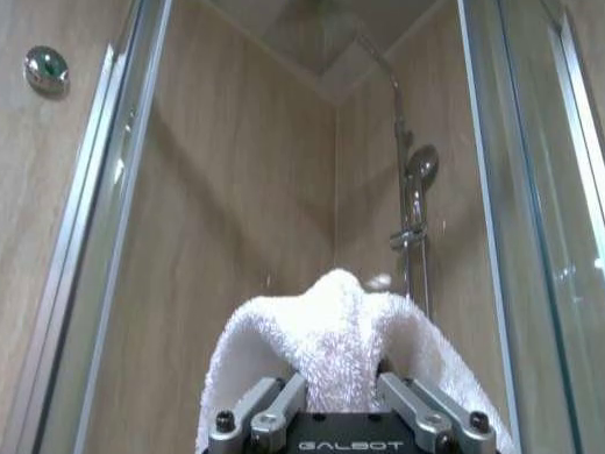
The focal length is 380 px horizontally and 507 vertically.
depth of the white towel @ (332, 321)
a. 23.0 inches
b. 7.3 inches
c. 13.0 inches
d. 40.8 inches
b
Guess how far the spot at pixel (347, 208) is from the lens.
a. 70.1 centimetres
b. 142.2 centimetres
b
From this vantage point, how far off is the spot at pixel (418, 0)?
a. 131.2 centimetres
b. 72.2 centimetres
a
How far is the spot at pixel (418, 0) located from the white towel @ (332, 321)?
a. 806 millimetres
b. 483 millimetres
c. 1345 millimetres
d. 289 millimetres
c
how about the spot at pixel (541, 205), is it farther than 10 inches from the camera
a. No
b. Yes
b
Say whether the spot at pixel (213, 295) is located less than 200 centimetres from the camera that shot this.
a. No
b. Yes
b
